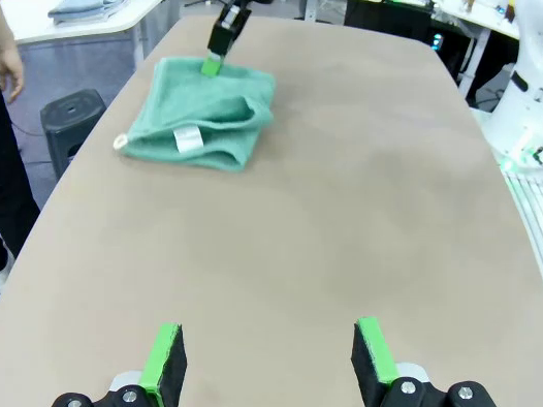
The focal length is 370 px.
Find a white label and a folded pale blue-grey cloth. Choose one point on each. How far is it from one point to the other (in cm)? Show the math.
White label: at (188, 136), depth ≈ 42.9 cm
Folded pale blue-grey cloth: at (89, 0), depth ≈ 74.2 cm
Difference across the image ≈ 59.6 cm
Depth difference = 74.2 − 42.9 = 31.3 cm
Distance = √(difference across the image² + depth difference²) = √(59.6² + 31.3²) = 67.3 cm
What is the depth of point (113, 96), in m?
2.12
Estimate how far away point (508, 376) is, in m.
0.29
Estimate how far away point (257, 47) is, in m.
0.66
